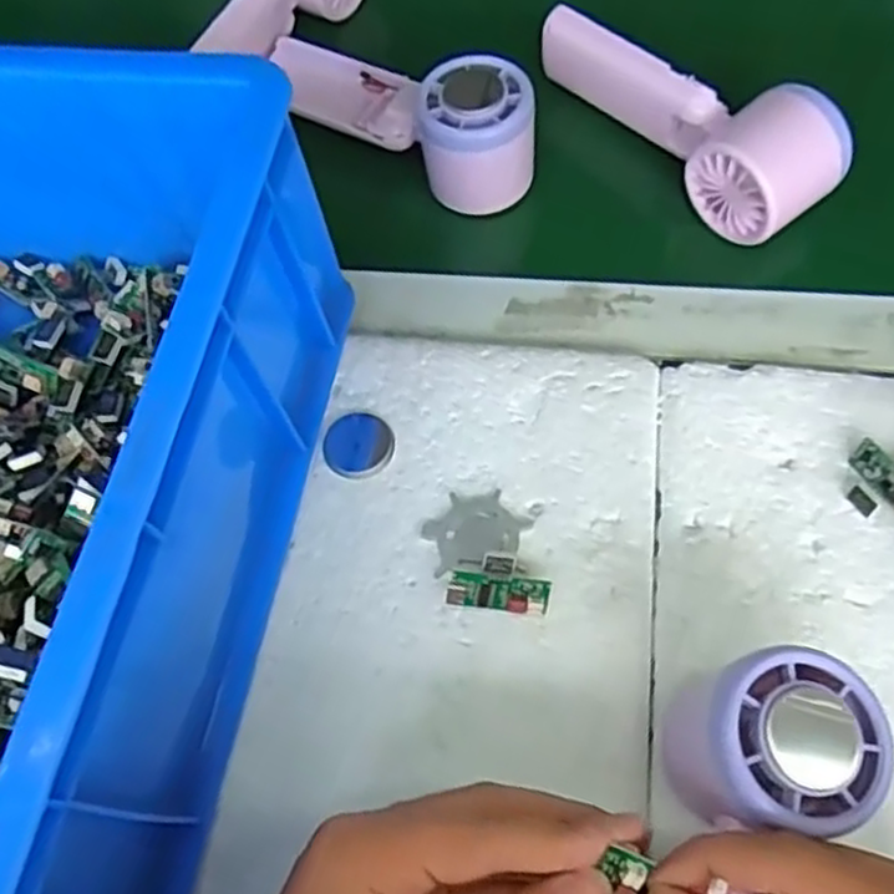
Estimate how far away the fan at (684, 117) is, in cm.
43.2
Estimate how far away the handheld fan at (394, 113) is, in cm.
44.7
